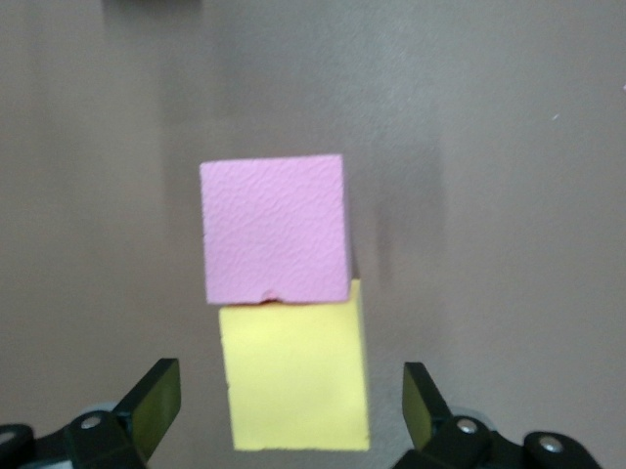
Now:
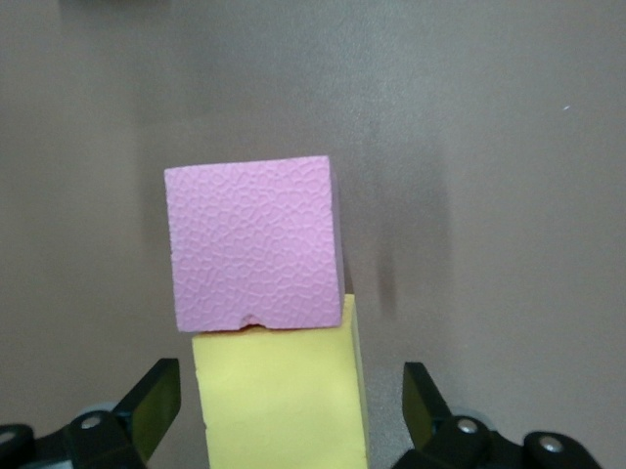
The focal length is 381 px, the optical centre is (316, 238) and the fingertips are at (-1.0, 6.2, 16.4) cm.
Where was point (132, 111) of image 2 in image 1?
[165, 112]
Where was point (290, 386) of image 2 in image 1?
[302, 352]
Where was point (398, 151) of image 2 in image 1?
[403, 153]
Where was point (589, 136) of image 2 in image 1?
[575, 142]
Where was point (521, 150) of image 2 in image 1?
[514, 154]
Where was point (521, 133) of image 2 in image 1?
[514, 139]
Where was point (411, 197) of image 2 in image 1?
[413, 194]
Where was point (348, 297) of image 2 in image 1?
[355, 281]
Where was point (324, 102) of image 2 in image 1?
[337, 107]
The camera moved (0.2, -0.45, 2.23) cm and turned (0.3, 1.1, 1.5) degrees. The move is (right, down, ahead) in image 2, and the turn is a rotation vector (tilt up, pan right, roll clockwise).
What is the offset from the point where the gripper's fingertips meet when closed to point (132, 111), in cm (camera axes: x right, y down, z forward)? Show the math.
Match in image 1: (165, 112)
Lens distortion: small
Without the rotation = (165, 112) rotated by (-0.3, -1.1, -1.5) degrees = (153, 117)
Disparity in x = 153 - 132 = 21 px
Pixels from centre = 153 - 316 = -163 px
Depth = (focal length * move right - pixels from centre * move ahead) / disparity = (381 * 0.2 - (-163) * 2.23) / 21 = (76.2 - (-363.49)) / 21 = 439.69 / 21 = 20.9 cm
Right of the camera = (x - centre x) * depth / focal length = (132 - 316) * 20.9 / 381 = -10.1 cm
Down from the camera = (y - centre y) * depth / focal length = (111 - 238) * 20.9 / 381 = -7.0 cm
Offset = (right, down, depth) - fingertips = (-10.1, -7.0, 20.9) - (-1.0, 6.2, 16.4) = (-9.1, -13.2, 4.5) cm
Would the fingertips close on that exact spot? no
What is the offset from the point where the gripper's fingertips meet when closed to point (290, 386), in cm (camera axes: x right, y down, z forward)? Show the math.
Match in image 1: (302, 352)
Lens distortion: small
Without the rotation = (302, 352) rotated by (-0.3, -1.1, -1.5) degrees = (298, 355)
Disparity in y = 355 - 386 = -31 px
Pixels from centre = 355 - 238 = 117 px
Depth = (focal length * move down - pixels from centre * move ahead) / disparity = (381 * (-0.45) - 117 * 2.23) / (-31) = (-171.45 - 260.91) / (-31) = -432.36 / (-31) = 13.9 cm
Right of the camera = (x - centre x) * depth / focal length = (290 - 316) * 13.9 / 381 = -0.9 cm
Down from the camera = (y - centre y) * depth / focal length = (386 - 238) * 13.9 / 381 = 5.4 cm
Offset = (right, down, depth) - fingertips = (-0.9, 5.4, 13.9) - (-1.0, 6.2, 16.4) = (0.1, -0.8, -2.5) cm
Would the fingertips close on that exact spot? maybe
